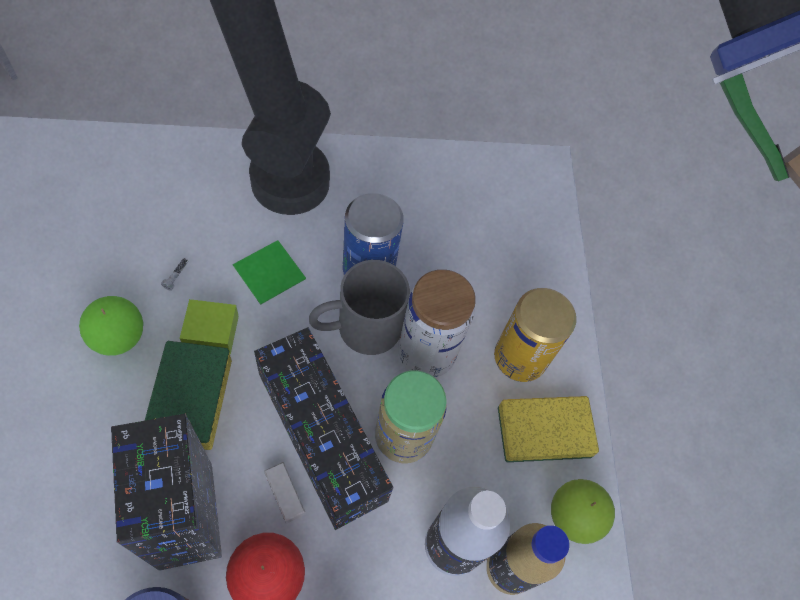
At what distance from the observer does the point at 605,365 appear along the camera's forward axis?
160.9cm

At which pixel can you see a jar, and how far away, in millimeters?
[436,322], 744 millimeters

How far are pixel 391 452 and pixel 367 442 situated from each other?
4.7 cm

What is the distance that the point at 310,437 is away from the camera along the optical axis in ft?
2.478

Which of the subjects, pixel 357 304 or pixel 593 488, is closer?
pixel 593 488

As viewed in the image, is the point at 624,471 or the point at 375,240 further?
the point at 624,471

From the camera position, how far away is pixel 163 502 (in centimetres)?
61.3

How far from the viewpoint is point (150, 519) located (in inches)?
23.87

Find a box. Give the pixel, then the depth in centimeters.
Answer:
[164, 493], 61.7 centimeters

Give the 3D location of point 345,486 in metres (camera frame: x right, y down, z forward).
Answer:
(-0.054, 0.185, 0.736)

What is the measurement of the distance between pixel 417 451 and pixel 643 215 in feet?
4.031

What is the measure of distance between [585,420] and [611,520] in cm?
11.8

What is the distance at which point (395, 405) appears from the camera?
0.723 meters

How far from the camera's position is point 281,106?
2.678 feet

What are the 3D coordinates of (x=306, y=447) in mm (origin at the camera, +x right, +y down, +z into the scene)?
(-95, 149, 750)

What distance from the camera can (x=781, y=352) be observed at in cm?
166.3

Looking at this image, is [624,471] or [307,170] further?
[624,471]

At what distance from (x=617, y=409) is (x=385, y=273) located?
898 mm

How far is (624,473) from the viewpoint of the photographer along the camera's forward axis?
1502 millimetres
